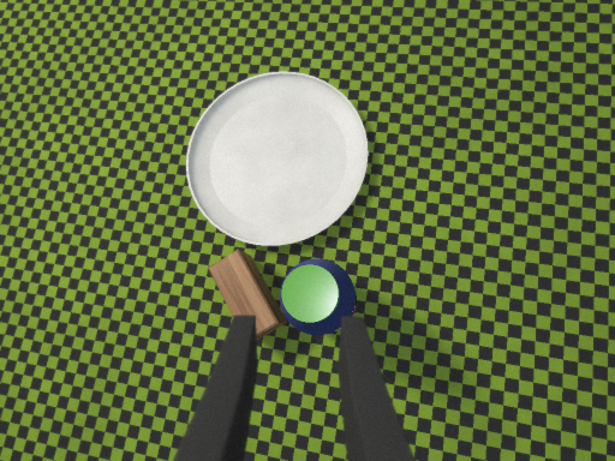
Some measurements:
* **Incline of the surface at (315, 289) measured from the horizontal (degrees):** 0
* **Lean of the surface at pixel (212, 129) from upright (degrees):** 69
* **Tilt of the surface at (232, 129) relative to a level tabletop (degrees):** 0
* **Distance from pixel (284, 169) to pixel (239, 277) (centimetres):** 10.5
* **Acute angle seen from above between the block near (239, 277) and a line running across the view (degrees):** 59
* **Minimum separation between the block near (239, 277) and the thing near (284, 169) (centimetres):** 0.9
